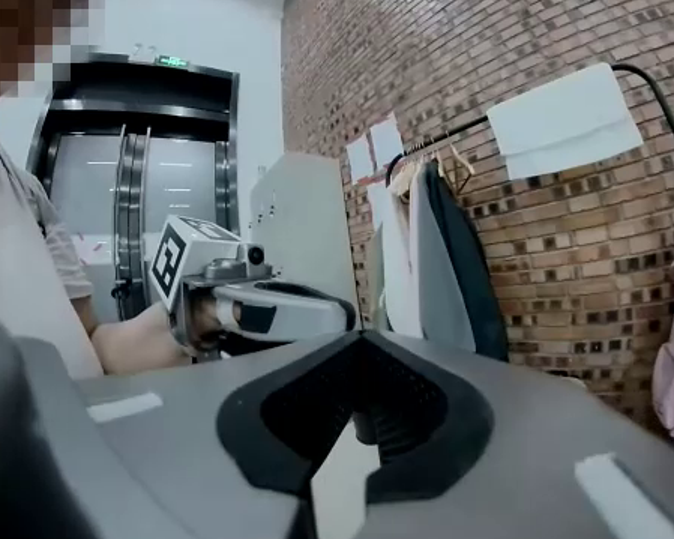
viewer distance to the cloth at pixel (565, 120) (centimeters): 35
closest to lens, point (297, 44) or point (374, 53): point (374, 53)
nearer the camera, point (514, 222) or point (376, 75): point (514, 222)
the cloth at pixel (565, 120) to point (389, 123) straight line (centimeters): 95
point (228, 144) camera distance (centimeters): 198
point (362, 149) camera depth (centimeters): 133
